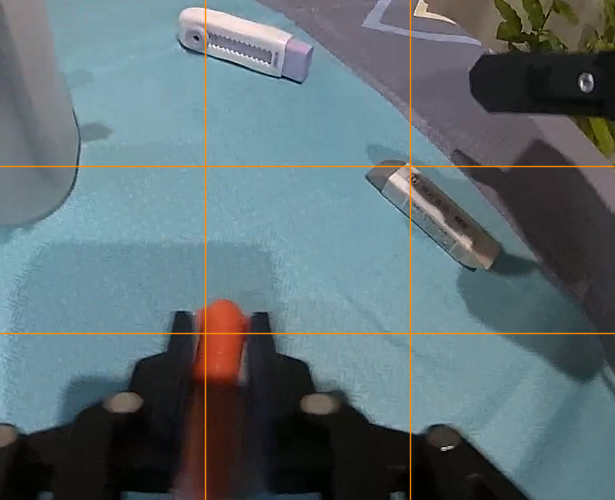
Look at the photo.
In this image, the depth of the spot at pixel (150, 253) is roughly 5.4in.
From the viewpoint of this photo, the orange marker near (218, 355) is 4.2in away.
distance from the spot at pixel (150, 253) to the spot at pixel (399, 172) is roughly 4.1in
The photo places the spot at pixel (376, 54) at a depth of 9.2in.
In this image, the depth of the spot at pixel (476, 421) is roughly 4.9in.
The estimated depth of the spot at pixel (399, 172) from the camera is 6.5in.
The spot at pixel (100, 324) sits 4.7in from the camera.
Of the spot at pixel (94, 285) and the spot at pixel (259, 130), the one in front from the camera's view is the spot at pixel (94, 285).
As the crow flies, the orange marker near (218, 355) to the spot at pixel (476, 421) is 3.6in.
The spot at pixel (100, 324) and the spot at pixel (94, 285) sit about 0.6in from each other.
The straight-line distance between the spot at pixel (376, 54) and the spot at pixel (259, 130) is 4.4in.
